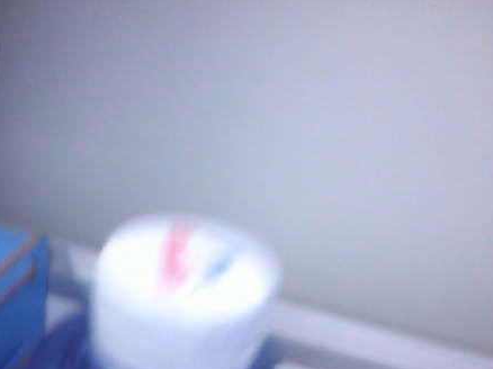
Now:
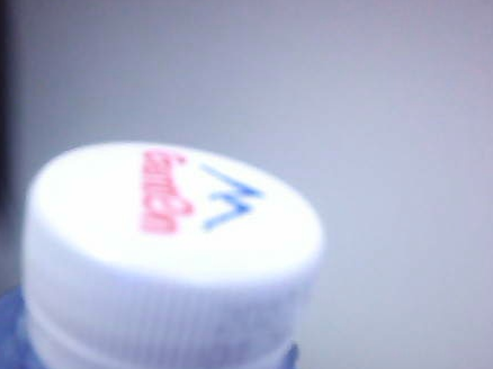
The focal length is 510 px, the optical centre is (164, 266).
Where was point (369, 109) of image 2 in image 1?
out of view
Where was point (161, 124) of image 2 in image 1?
out of view
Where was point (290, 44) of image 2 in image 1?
out of view
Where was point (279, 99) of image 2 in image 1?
out of view
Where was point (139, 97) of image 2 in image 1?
out of view
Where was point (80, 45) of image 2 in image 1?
out of view
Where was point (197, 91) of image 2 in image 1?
out of view
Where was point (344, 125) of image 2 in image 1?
out of view
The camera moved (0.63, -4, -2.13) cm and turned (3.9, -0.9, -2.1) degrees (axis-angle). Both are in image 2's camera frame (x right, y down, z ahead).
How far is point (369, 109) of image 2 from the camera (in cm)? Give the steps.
In image 1: out of view, so can't triangulate
Depth ~ 23.8 cm
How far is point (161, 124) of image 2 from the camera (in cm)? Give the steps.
In image 1: out of view, so can't triangulate
Depth ~ 27.1 cm
